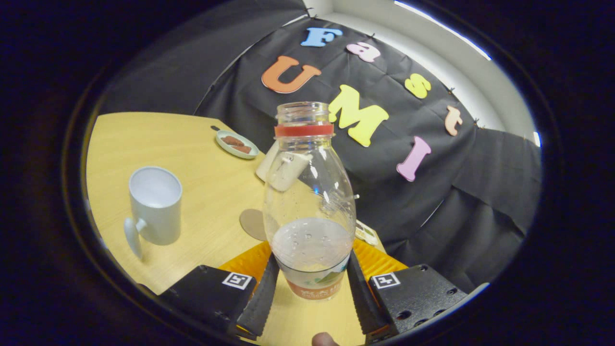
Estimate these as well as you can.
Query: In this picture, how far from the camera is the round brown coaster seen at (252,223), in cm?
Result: Approximately 31.5 centimetres.
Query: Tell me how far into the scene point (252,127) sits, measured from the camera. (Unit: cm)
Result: Roughly 76.7 centimetres.
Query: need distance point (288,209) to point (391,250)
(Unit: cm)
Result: I'd say 107.6 centimetres.
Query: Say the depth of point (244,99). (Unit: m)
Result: The camera is 0.748 metres from point (244,99).
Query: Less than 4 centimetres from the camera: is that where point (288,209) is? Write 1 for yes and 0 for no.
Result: 0
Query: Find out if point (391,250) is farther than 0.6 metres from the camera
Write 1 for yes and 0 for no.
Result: 1
